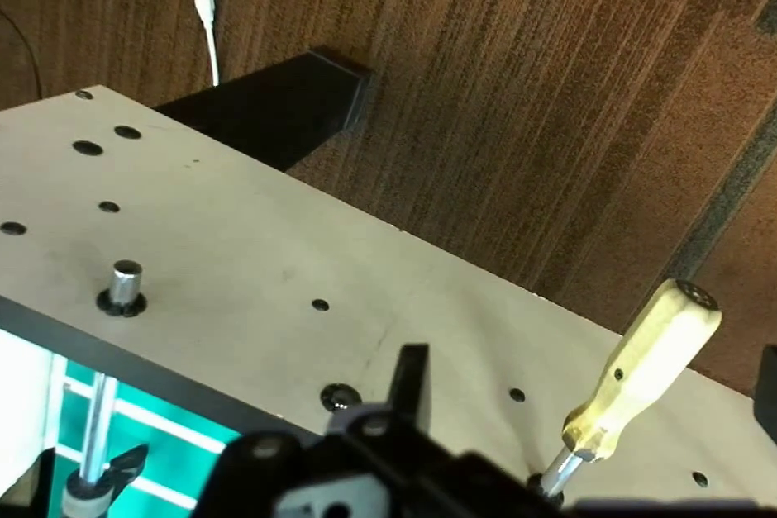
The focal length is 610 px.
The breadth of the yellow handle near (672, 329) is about 3.5 cm.
